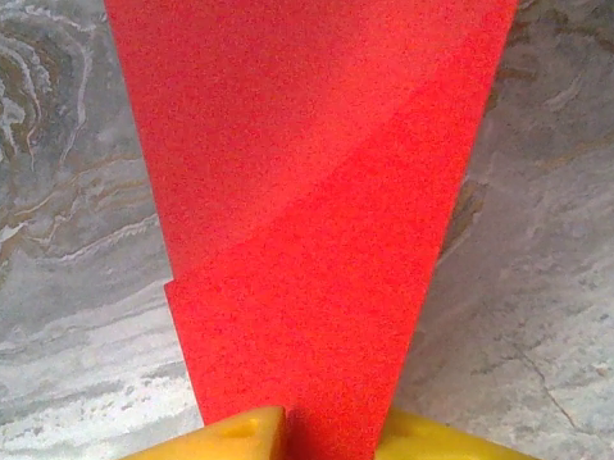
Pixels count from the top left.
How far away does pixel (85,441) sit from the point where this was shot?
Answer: 12.9cm.
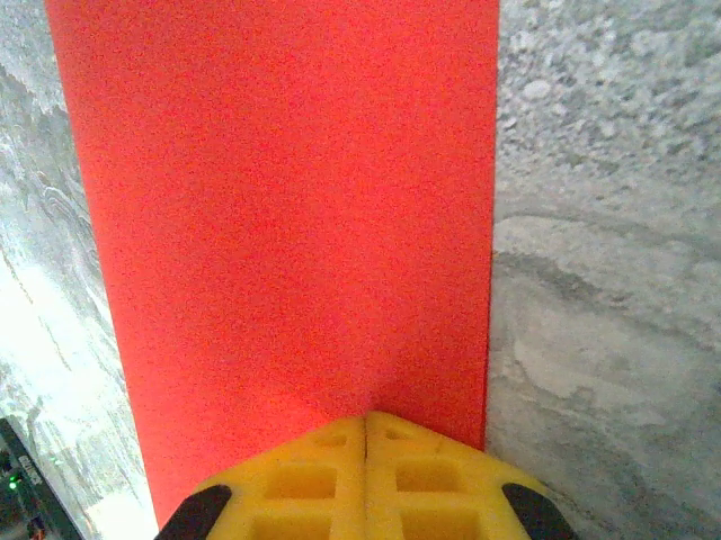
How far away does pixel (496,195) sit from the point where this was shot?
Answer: 6.6cm.
